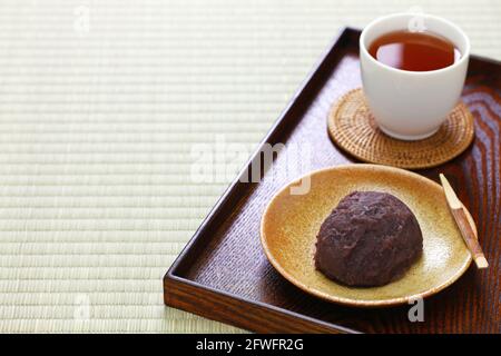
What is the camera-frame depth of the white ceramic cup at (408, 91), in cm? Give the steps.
Edge pixels: (414, 13), (414, 140)
True size parallel to the image plane ≈ 9.7 cm
Size in pixels = 140 − 13 = 127 px
Focal length ≈ 1340 px
Depth = focal length × true size / size in pixels = 1340 × 9.7 / 127 = 102.3 cm
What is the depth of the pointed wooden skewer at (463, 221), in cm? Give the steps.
Edge pixels: (440, 173), (484, 268)
True size parallel to the image plane ≈ 7.3 cm
Size in pixels = √((484 − 440)² + (268 − 173)²) = 105 px
Depth = focal length × true size / size in pixels = 1340 × 7.3 / 105 = 93.2 cm
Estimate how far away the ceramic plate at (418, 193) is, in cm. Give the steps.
Edge pixels: (260, 239), (463, 241)
True size parallel to the image plane ≈ 14.4 cm
Size in pixels = √((463 − 260)² + (241 − 239)²) = 203 px
Depth = focal length × true size / size in pixels = 1340 × 14.4 / 203 = 95.1 cm
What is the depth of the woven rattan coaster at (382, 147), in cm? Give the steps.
Edge pixels: (327, 120), (473, 139)
True size parallel to the image plane ≈ 11.5 cm
Size in pixels = √((473 − 327)² + (139 − 120)²) = 147 px
Depth = focal length × true size / size in pixels = 1340 × 11.5 / 147 = 104.8 cm
